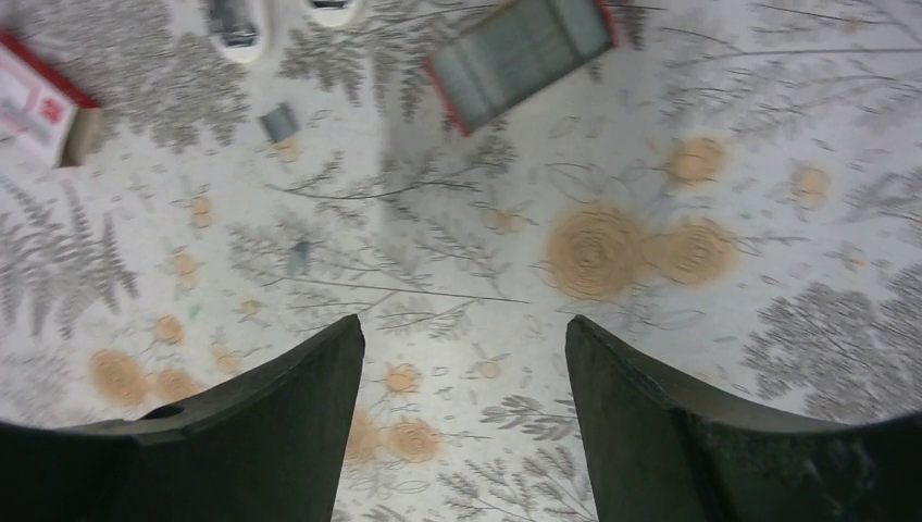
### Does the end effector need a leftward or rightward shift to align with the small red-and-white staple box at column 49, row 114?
left

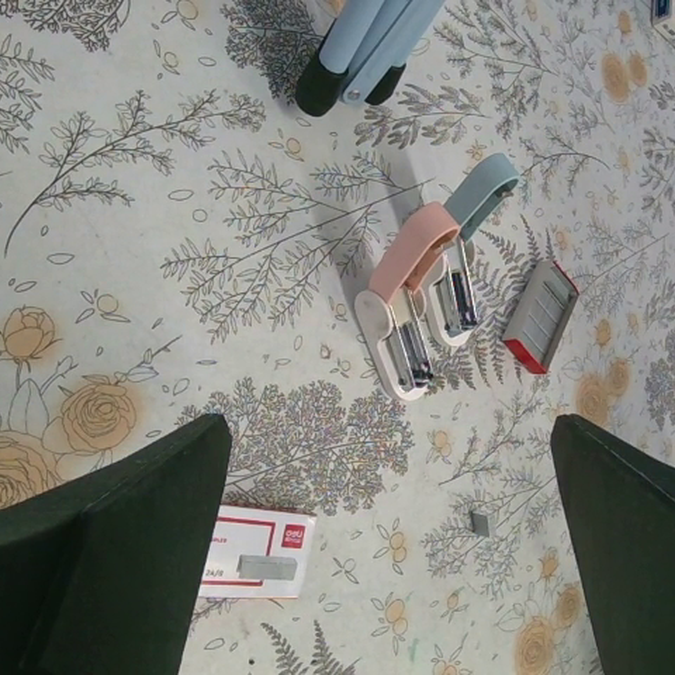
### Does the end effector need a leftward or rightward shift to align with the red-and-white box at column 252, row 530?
left

